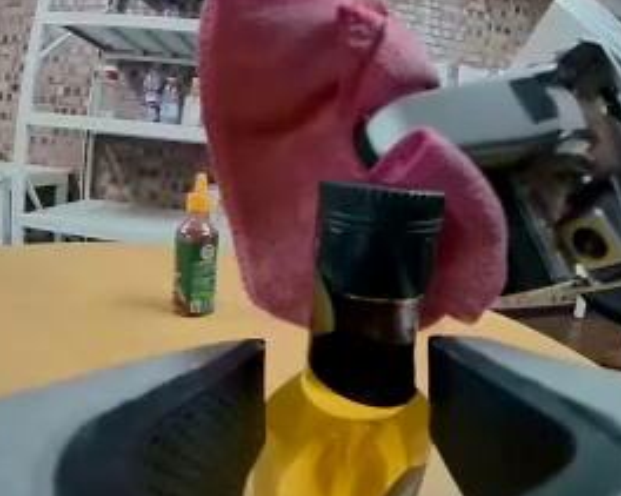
Let me know the depth of the cloth at <288, 109>. I need it in centimeters. Return JSON.

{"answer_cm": 11.7}

The black cap at <375, 255> is how far from the cloth at <288, 109> (centimeters)? Return JSON.

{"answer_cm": 6.5}

How far does the spot at pixel <144, 219> lie from the point of view of this shot (centimeters)? Return JSON.

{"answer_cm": 159.4}

Estimate the distance from the camera to the black cap at <375, 255>. I need it in centimeters. Return JSON.

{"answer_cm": 8.2}

If you stretched a string from the spot at pixel <81, 135> straight to the spot at pixel <483, 144>, how long would it be (centimeters)? Return JSON.

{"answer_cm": 231.9}

Distance between the spot at pixel <144, 219> and the spot at pixel <163, 264> please
I need it in centimeters. Return JSON.

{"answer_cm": 108.4}

For this image, is the spot at pixel <81, 135> less than 300 centimetres away from the camera? Return JSON.

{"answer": true}

Find the depth of the spot at pixel <147, 224>. I need it in centimeters. Return JSON.

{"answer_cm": 152.4}

